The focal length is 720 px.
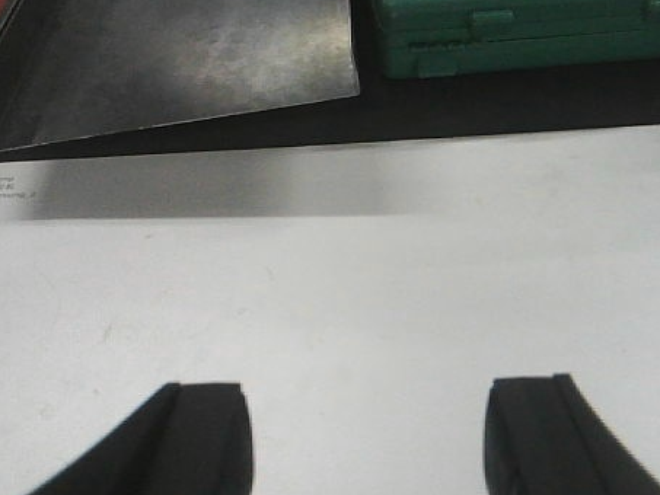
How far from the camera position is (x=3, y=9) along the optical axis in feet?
2.26

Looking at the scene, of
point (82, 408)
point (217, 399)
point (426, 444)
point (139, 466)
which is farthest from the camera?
point (82, 408)

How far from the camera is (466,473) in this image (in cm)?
42.6

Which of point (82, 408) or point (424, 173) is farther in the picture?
point (424, 173)

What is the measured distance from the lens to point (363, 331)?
0.50m

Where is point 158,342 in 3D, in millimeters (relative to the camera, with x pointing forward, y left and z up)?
(505, 118, -66)

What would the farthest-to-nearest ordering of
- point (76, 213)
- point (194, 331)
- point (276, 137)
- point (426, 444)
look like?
point (276, 137)
point (76, 213)
point (194, 331)
point (426, 444)

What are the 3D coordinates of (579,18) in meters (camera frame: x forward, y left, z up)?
(0.620, -0.217, 0.200)

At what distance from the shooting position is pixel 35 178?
25.09 inches

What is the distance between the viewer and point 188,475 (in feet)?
0.36

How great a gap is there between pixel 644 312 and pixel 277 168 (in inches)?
12.63

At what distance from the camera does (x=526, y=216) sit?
22.69 inches

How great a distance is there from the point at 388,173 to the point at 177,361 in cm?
24.4

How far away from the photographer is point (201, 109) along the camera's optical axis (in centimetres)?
57.4

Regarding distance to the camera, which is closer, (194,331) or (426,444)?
(426,444)

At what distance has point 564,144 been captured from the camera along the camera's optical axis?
0.64m

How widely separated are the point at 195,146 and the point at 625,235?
37.5 cm

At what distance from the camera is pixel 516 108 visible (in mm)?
652

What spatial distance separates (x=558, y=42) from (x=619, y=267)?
0.22m

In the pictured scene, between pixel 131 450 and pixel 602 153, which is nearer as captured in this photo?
pixel 131 450

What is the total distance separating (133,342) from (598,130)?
442 millimetres

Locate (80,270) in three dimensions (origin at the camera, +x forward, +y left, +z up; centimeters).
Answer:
(55.8, 18.8, -1.7)
